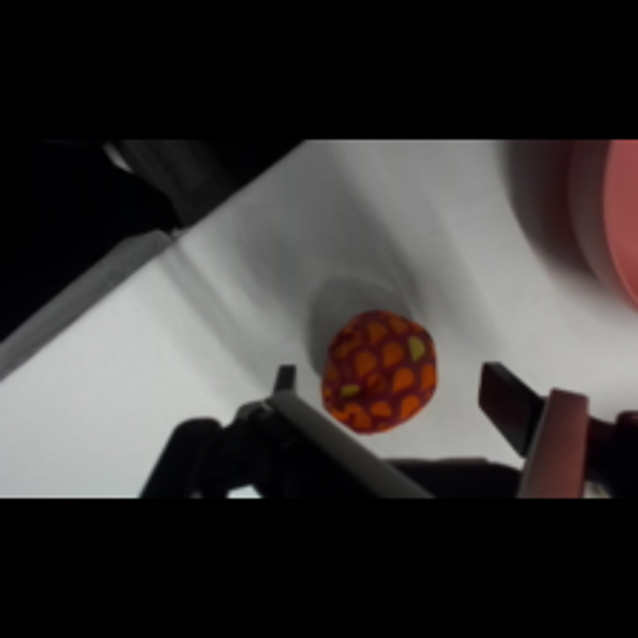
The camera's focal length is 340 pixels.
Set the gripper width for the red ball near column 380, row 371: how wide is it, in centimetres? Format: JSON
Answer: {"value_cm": 5.6}
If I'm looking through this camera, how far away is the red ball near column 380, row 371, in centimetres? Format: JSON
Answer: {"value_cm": 17.4}
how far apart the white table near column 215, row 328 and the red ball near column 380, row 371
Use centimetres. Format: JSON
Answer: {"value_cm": 11.2}
